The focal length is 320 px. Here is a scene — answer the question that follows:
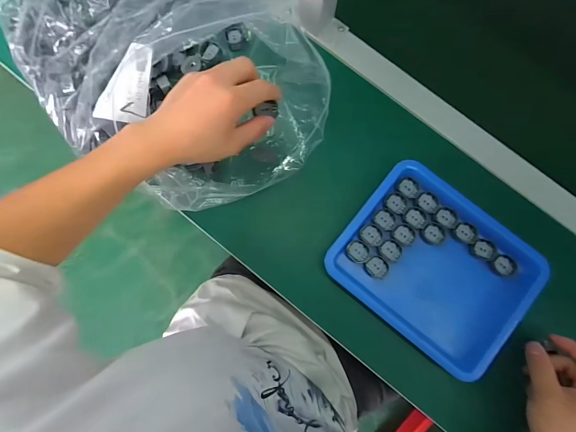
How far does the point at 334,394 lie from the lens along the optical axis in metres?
0.471

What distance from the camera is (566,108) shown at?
0.404m

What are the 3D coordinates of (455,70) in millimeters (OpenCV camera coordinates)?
(375, -326, 711)

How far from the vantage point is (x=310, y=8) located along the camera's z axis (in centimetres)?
39.2

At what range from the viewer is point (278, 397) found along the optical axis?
0.338 m

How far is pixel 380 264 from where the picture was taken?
0.388 meters

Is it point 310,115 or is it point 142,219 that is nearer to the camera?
point 310,115

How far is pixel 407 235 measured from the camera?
0.391 m

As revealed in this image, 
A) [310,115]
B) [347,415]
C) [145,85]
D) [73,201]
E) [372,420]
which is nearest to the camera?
[73,201]

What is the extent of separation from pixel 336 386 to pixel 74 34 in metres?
0.579

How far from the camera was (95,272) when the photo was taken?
3.422ft

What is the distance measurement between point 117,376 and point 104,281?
97.0 cm

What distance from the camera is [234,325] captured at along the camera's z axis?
458mm

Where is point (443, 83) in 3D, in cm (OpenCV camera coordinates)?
(36.7, -31.2, 74.7)

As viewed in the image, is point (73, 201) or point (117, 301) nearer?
point (73, 201)

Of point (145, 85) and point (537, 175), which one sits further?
point (537, 175)

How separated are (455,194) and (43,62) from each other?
1.681ft

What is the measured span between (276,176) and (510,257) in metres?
0.300

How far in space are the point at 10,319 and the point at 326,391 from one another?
1.298 feet

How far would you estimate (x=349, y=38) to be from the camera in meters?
0.442

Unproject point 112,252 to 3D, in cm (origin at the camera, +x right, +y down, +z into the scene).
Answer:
(-58.3, 12.0, 105.4)

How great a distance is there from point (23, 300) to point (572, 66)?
2.112 feet

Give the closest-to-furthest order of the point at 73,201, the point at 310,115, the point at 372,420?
the point at 73,201 → the point at 310,115 → the point at 372,420
